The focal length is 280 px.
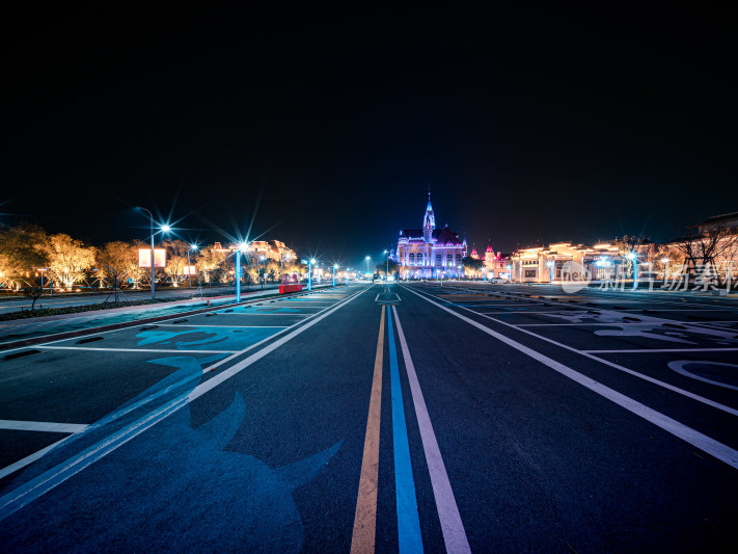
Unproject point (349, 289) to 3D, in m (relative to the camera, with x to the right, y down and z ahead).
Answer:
(-3.09, 2.15, 45.74)

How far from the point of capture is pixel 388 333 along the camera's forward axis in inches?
385

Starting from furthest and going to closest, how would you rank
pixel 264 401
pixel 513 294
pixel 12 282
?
pixel 12 282
pixel 513 294
pixel 264 401

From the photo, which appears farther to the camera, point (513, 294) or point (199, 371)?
point (513, 294)

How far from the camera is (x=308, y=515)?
226cm

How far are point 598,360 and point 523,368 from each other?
1997 mm

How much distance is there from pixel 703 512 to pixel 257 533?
3.42 metres

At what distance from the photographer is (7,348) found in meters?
7.99

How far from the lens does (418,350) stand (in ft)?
24.2

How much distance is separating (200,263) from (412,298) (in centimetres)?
4730

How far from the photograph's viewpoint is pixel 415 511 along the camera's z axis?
7.36 ft

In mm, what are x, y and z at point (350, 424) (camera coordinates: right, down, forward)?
(-237, 1928, 3702)

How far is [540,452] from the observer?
9.92 feet

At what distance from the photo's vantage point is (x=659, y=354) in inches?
260

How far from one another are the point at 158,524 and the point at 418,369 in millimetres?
4524

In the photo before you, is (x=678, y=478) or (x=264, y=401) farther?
(x=264, y=401)

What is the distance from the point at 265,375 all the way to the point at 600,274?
84.8m

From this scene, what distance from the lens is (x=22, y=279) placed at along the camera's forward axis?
3605cm

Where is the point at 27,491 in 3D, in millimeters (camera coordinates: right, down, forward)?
(-2975, 1874, 2554)

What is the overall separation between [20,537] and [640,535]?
448 centimetres

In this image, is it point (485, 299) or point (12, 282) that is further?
point (12, 282)

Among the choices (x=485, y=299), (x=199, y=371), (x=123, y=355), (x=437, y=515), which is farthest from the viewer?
(x=485, y=299)

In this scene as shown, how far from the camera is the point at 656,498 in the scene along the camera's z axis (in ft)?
7.65
